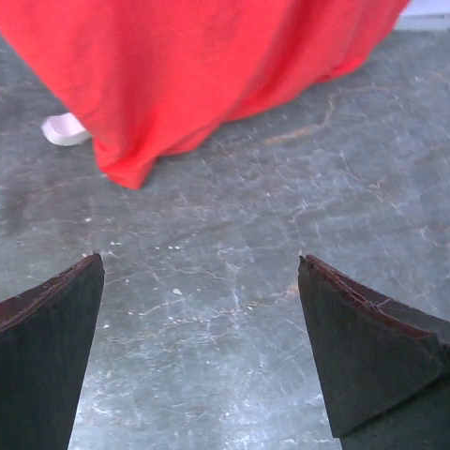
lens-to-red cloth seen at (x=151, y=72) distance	26.7 cm
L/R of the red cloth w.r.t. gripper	left
